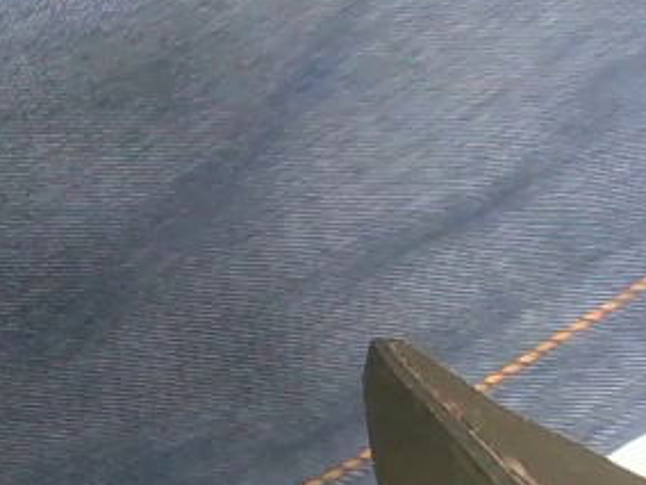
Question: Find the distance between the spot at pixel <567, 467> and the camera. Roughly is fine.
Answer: about 9 cm

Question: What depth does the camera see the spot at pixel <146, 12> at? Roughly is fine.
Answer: about 19 cm

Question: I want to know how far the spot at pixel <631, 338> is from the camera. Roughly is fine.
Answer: about 25 cm

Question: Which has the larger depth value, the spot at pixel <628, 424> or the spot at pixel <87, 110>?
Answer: the spot at pixel <628, 424>

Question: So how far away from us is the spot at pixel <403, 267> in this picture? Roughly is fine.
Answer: about 22 cm

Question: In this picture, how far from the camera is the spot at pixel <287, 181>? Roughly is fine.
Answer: about 21 cm

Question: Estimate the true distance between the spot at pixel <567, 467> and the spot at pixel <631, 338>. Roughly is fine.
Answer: about 17 cm

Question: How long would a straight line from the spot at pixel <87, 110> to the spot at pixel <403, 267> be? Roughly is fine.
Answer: about 9 cm

